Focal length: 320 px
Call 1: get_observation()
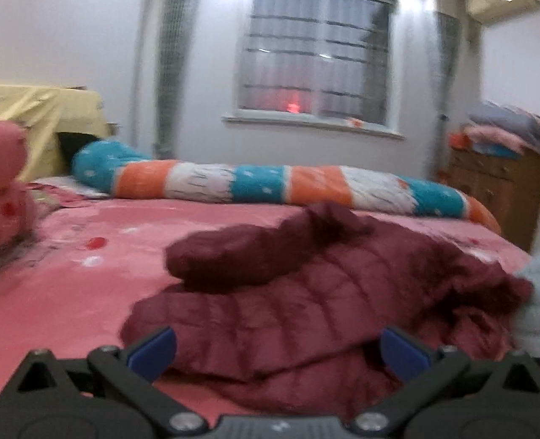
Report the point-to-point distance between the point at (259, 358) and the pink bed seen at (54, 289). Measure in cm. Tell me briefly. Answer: My estimate is 44.0 cm.
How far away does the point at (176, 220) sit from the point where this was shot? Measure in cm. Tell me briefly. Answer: It's roughly 91.0 cm from the lens.
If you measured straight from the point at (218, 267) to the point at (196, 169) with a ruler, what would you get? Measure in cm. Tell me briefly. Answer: They're about 86.3 cm apart.
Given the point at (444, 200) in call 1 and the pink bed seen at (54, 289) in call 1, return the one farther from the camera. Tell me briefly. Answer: The point at (444, 200) in call 1 is the more distant one.
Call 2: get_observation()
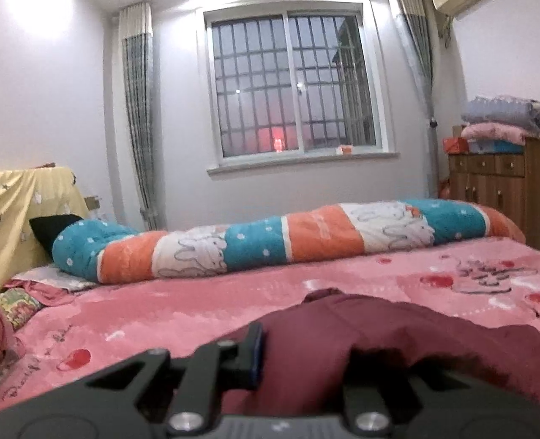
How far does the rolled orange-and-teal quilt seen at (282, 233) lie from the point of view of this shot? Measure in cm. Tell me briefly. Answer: Roughly 105.7 cm from the viewpoint.
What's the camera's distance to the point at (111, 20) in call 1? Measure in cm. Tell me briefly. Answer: Its depth is about 183.4 cm.
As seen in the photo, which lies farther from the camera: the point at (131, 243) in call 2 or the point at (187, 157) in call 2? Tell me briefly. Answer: The point at (187, 157) in call 2 is further away.
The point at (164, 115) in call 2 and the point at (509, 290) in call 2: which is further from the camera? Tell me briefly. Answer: Looks like the point at (164, 115) in call 2.
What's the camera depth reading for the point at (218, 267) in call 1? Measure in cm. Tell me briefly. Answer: Looks like 42.9 cm.
